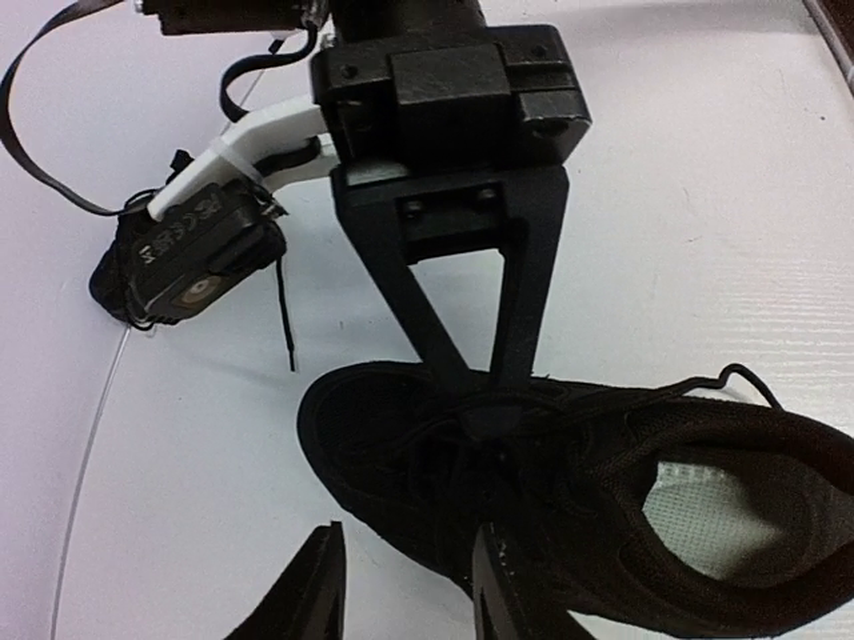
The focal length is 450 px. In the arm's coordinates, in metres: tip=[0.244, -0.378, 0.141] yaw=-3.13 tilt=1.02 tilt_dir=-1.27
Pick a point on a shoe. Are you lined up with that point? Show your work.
Shoe: at (683, 516)
Where the gripper would land if lowered straight down: (538, 537)
Error right in the image ≈ 0.069 m
Error up in the image ≈ -0.001 m
Image right, in the arm's axes = (cos(yaw), sin(yaw)) = (cos(-3.13), sin(-3.13)) = (-1.000, -0.012)
Image up, in the arm's axes = (-sin(yaw), cos(yaw)) = (0.012, -1.000)
Move = error right * image right + error up * image up = 0.069 * (-1.000, -0.012) + (-0.001) * (0.012, -1.000) = (-0.069, 0.000) m
Target = tip + move = (0.244, -0.378) + (-0.069, 0.000) = (0.175, -0.378) m
Length of the move = sqrt((-0.069)^2 + 0.000^2) = 0.069 m
Lined up (within 0.02 m)? 0.069 >= 0.02, so no
